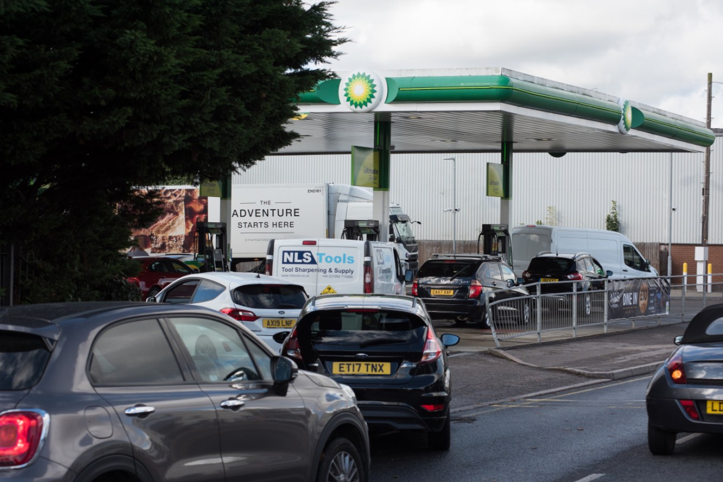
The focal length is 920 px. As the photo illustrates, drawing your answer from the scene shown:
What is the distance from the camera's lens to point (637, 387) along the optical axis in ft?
43.5

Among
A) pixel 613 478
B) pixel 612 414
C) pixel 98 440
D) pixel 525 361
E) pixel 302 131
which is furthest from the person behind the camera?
pixel 302 131

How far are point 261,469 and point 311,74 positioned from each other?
28.7ft

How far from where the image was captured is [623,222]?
48125mm

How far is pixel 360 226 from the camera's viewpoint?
79.5ft

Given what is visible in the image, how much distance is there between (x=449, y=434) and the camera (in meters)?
8.57

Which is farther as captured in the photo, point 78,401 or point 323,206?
point 323,206

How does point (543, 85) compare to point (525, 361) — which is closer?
point (525, 361)

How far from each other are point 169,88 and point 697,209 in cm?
4193

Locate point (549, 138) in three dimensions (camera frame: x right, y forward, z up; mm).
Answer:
(6040, 29562, 3303)

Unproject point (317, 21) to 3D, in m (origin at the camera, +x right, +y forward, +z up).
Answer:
(-0.61, 12.69, 3.04)

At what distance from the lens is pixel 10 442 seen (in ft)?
12.6

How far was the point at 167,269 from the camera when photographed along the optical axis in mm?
28281

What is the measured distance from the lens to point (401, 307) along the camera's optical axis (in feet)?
27.1

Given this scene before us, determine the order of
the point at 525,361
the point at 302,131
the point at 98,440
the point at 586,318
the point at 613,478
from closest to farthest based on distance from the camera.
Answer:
the point at 98,440, the point at 613,478, the point at 525,361, the point at 586,318, the point at 302,131

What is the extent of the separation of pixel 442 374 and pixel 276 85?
192 inches

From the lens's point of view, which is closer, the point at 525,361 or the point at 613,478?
the point at 613,478

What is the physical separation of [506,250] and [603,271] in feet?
10.3

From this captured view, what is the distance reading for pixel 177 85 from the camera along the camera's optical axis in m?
9.66

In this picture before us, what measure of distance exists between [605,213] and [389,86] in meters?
28.5

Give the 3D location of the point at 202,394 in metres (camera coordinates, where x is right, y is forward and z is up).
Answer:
(-0.83, 4.81, -0.80)

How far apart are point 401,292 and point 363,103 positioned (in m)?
6.06

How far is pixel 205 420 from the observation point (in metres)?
4.73
